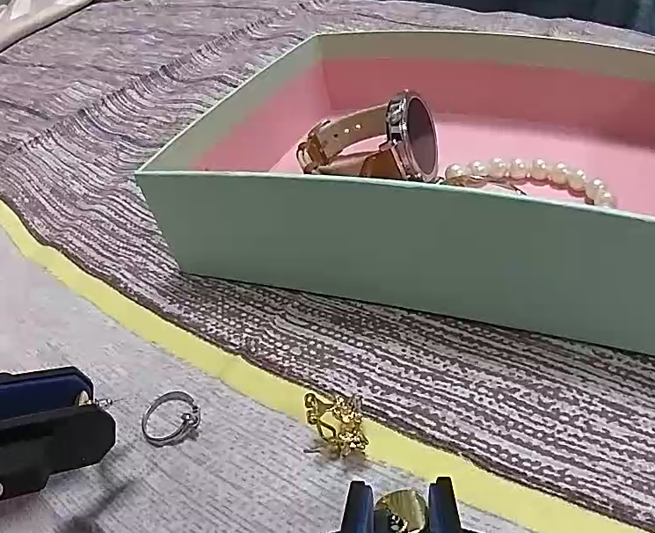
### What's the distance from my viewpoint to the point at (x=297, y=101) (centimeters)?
27.4

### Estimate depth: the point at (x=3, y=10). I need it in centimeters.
76.3

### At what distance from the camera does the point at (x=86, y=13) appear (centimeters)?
63.3

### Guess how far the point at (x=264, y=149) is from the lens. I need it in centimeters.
25.7

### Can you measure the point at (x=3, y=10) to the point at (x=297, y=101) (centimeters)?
84.9

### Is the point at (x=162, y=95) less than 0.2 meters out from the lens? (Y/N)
N

